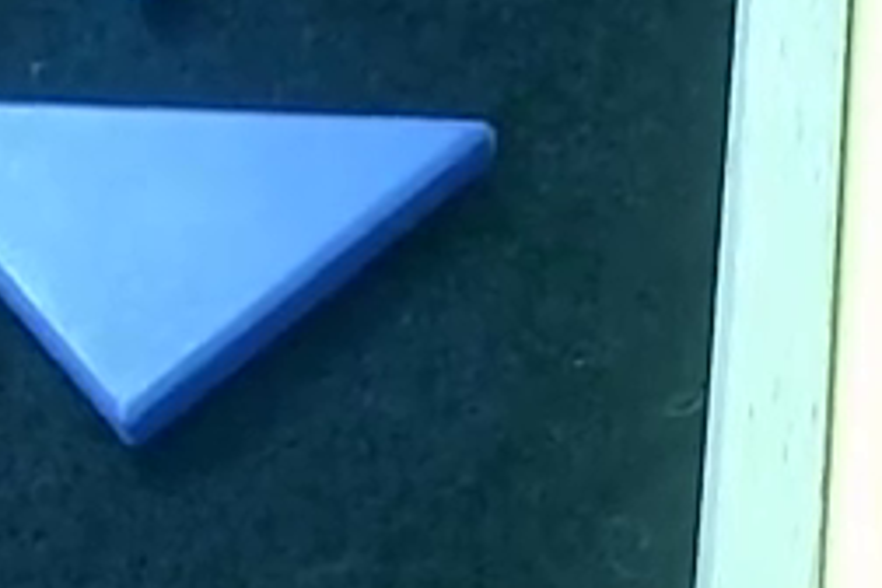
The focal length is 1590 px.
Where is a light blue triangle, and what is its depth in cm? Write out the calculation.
Pixel: (155, 239)
Endpoints: (159, 430), (172, 111)
Span in pixels = √((172 - 159)² + (430 - 111)²) = 319 px
True span ≈ 3.2 cm
Depth = focal length × true span / span in pixels = 1590 × 3.2 / 319 = 15.9 cm
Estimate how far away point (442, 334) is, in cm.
15.8
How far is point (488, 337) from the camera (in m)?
0.158
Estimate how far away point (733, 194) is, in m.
0.157
